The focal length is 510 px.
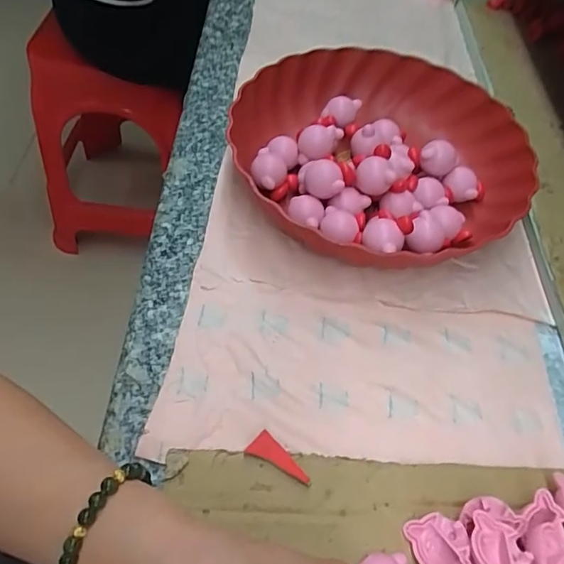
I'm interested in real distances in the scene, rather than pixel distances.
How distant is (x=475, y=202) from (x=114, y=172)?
1332 millimetres

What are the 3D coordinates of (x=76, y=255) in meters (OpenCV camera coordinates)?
(-0.561, -0.073, 1.380)

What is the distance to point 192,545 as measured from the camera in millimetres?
215

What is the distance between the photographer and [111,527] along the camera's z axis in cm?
22.5

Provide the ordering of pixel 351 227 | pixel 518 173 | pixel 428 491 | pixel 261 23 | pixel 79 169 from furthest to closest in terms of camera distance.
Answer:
pixel 79 169
pixel 261 23
pixel 518 173
pixel 351 227
pixel 428 491

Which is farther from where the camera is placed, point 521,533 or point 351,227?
point 351,227

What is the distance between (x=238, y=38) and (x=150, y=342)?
1.368 feet

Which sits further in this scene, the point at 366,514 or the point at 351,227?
the point at 351,227

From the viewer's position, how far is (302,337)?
0.350 metres

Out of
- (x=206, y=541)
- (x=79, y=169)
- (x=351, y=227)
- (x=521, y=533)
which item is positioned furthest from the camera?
(x=79, y=169)

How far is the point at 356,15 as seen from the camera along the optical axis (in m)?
0.616

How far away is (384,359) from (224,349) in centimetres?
10.9

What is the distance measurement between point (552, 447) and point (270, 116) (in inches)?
14.55

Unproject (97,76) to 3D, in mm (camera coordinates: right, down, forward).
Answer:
(-349, -390, 958)

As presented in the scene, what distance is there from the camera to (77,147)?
59.86 inches

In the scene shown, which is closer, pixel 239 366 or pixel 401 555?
pixel 401 555

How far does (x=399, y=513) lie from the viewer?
0.282 m

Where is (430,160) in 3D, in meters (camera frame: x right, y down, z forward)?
(0.123, -0.100, 0.417)

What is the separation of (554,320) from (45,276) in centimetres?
128.2

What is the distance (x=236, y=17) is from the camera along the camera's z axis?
2.055 ft

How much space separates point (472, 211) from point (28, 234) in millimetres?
1256

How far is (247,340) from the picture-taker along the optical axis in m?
0.344

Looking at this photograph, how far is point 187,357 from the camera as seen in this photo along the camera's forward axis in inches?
13.08
